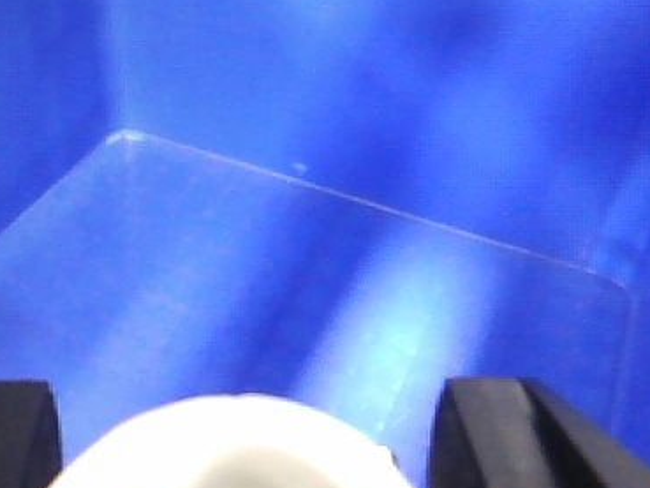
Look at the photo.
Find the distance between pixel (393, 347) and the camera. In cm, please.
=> About 40.8 centimeters from the camera.
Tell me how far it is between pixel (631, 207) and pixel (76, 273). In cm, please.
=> That's roughly 26.7 centimeters.
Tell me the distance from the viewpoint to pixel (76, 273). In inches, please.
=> Roughly 16.8 inches.
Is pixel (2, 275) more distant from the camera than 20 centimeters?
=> Yes.
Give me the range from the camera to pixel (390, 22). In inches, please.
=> It's roughly 16.1 inches from the lens.
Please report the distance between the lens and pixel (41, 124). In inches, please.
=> 15.8 inches from the camera.
